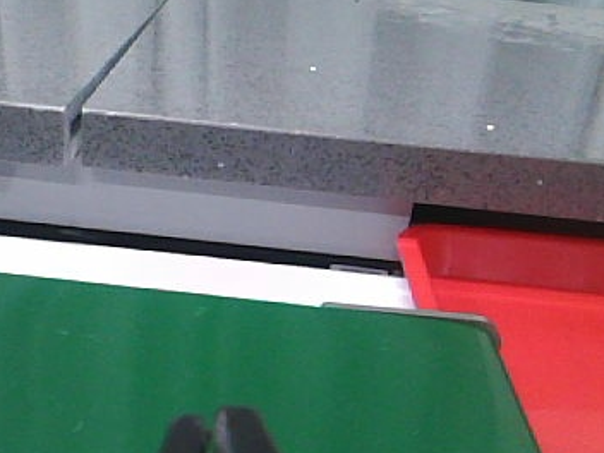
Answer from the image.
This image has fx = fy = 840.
Prompt: Pixel [452, 234] — depth (centimeters)? Digits only.
Response: 53.7

Prompt: How much more depth does pixel [172, 160] have than pixel [446, 316] (centimeters)? Digits only.
Response: 13.9

Prompt: Do you think pixel [381, 417] or pixel [410, 206] is closer to the camera?
Response: pixel [381, 417]

Prompt: Is pixel [512, 314] in excess of 70 centimetres from the lens?
Response: no

